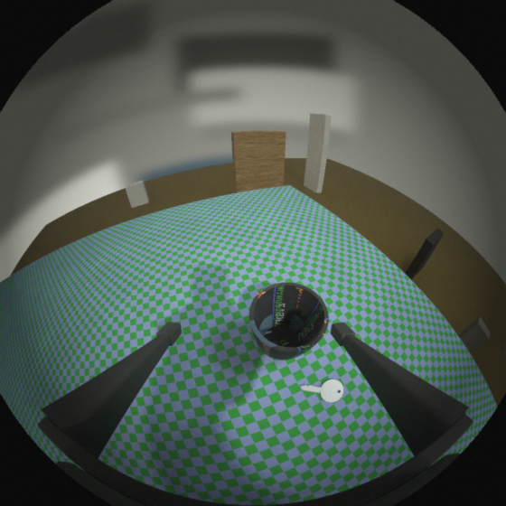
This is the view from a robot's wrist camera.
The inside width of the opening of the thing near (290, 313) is 61 mm.
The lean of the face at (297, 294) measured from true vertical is 4°.
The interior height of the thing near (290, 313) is 65 mm.
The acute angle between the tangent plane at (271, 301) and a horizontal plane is 83°.
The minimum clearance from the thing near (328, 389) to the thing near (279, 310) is 33 mm.
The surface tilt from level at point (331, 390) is 0°.
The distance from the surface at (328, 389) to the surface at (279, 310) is 106 mm.
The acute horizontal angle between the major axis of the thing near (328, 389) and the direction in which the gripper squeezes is 3°.
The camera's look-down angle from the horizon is 41°.
